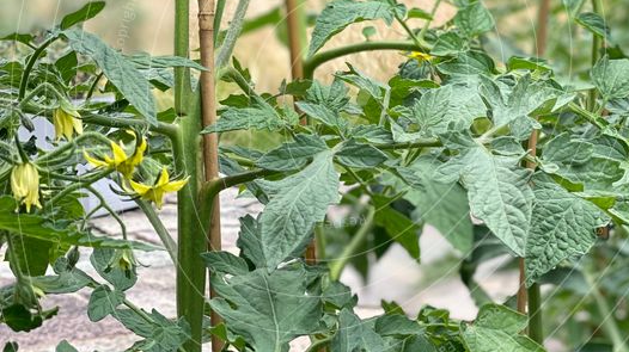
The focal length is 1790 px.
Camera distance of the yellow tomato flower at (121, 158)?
83.8 cm or so.
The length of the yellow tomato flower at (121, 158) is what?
Around 2.7 cm long.
